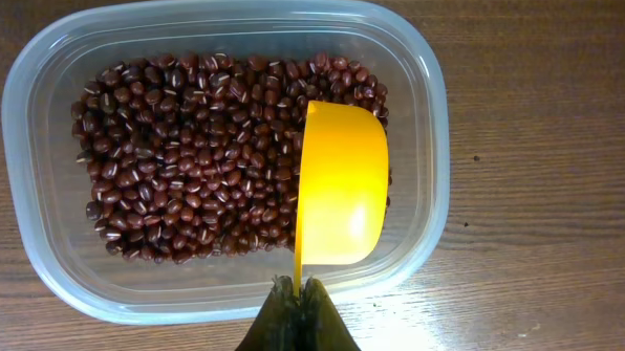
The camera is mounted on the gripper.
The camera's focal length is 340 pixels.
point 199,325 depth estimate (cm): 20.6
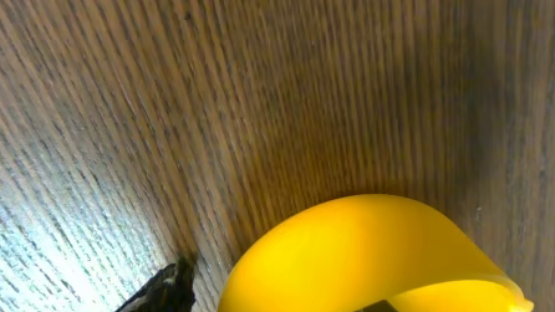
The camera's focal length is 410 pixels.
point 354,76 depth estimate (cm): 8.7
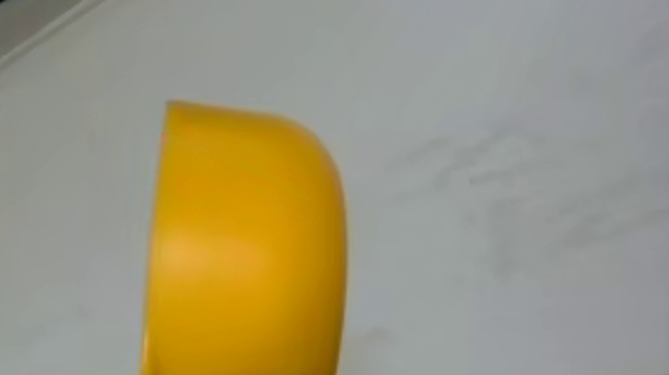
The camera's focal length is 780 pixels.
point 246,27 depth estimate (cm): 42.3
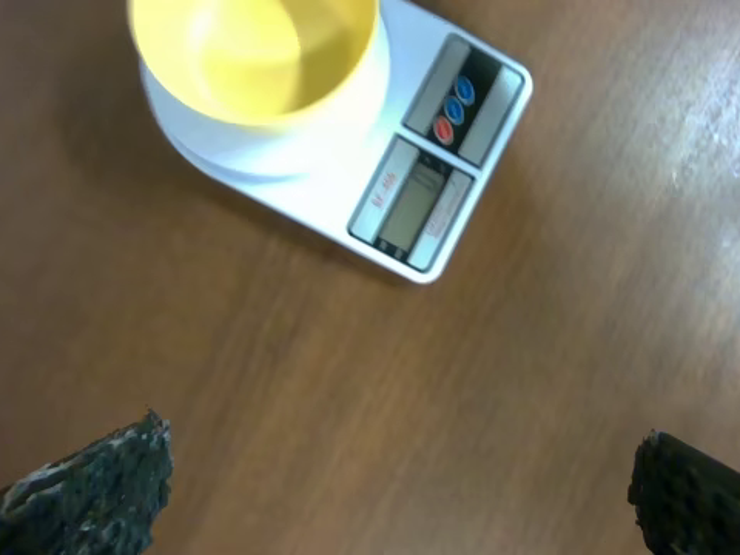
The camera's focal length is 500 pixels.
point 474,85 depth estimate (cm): 30.5
